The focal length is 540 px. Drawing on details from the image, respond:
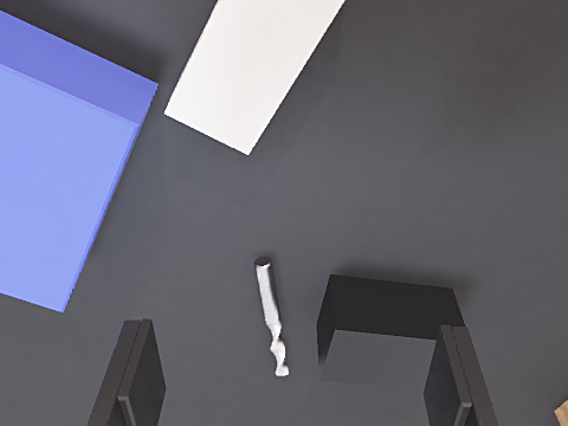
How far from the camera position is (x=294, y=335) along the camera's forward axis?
9.01 inches

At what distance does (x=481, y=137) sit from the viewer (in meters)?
0.172

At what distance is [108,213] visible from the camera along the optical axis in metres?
0.191

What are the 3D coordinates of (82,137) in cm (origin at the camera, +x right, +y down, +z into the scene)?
(-5.2, -2.0, 14.2)

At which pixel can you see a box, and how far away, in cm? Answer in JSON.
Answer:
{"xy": [17, 149], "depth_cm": 14.5}

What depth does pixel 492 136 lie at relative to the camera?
0.172 m

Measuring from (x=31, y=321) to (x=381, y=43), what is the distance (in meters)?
0.175

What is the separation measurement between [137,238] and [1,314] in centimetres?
7.3

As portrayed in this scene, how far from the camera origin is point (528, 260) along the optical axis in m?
0.203

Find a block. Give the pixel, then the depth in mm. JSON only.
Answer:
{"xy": [247, 65], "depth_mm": 145}

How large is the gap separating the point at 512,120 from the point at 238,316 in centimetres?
12.7

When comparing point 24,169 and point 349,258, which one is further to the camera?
point 349,258

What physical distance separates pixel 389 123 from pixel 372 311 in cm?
6.9

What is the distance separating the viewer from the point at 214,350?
0.771ft

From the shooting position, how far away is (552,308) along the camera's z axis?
0.218 m

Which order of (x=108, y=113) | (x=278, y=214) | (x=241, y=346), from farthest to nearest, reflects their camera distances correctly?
(x=241, y=346), (x=278, y=214), (x=108, y=113)

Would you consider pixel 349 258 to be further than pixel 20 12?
Yes

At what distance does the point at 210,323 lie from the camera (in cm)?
22.5

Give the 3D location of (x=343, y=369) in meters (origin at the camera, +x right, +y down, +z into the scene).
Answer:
(0.022, 0.058, 0.199)
